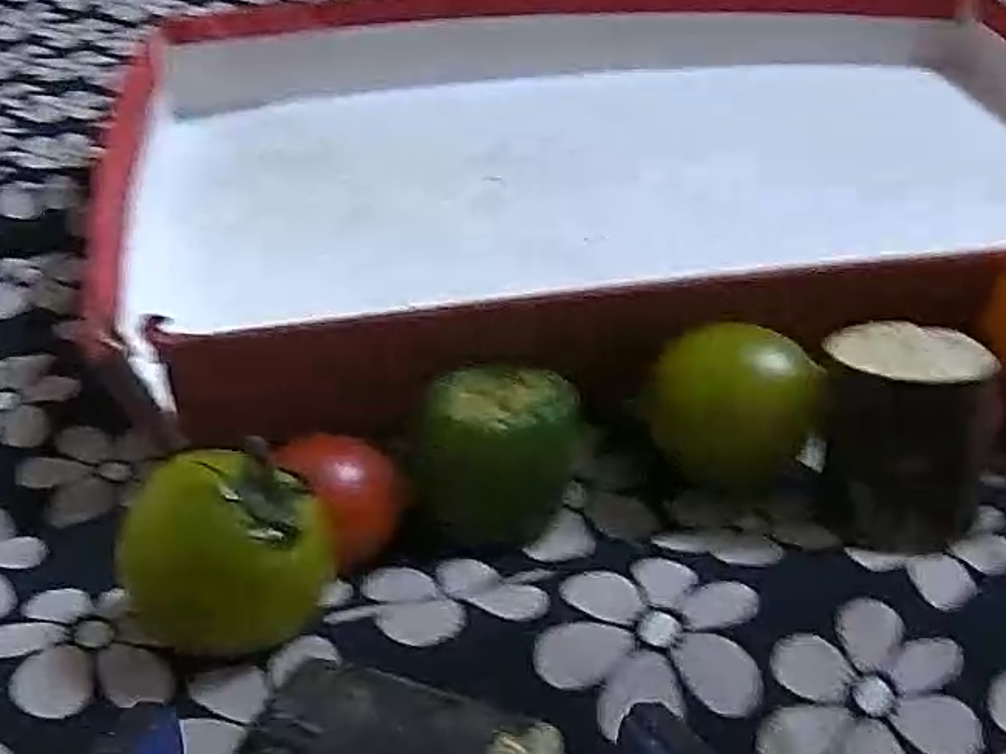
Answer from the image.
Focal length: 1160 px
From the camera's view, to catch the upright dark stub before it topples sideways into the green round fruit seen at (734, 407), put the support on its left or right side?
left
Tallying items from right to left across the image, does the green tomato seen at (224, 558) get tallied before the green round fruit seen at (734, 407)?
no
A speaker who always confuses left and right asks for 'the left one' of the green tomato seen at (224, 558) and the upright dark stub in this picture. Which do they actually want, the green tomato seen at (224, 558) or the upright dark stub?
the upright dark stub
